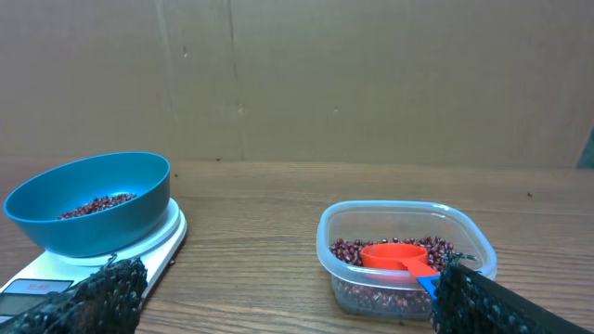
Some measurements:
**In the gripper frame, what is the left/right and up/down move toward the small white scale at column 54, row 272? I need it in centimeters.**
Left by 26.8 cm, down by 17.4 cm

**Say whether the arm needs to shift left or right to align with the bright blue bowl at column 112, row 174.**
Left

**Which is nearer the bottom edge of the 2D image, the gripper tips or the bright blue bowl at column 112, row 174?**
The gripper tips

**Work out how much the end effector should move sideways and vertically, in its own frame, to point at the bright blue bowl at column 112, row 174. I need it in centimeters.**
Left by 26.3 cm, down by 11.9 cm

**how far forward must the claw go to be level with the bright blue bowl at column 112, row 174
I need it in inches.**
Approx. 12.2 in

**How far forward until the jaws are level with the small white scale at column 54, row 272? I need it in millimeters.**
Approx. 179 mm

